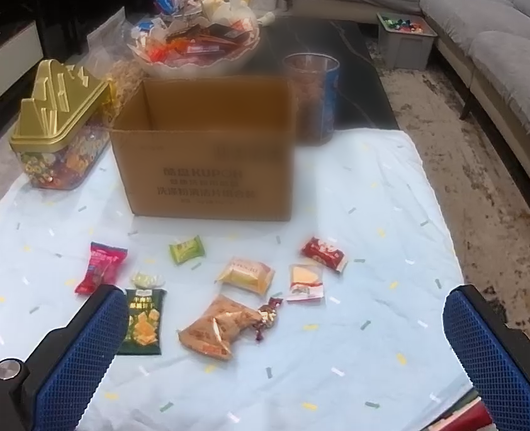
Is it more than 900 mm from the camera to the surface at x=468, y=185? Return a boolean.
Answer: true
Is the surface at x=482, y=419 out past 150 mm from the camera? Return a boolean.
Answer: true
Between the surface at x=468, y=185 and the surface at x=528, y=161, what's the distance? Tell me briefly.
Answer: It's about 235 mm.
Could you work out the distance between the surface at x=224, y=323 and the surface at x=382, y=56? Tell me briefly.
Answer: That's roughly 1812 mm.
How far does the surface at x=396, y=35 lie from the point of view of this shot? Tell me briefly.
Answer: The surface at x=396, y=35 sits about 1652 mm away.
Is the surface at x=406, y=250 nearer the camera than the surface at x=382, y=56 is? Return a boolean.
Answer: true
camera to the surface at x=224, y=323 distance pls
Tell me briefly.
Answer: Around 395 mm.
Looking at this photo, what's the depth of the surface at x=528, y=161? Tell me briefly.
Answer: It's 972 mm away.
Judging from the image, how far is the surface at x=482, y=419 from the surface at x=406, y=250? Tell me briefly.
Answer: Somewhere around 254 mm.
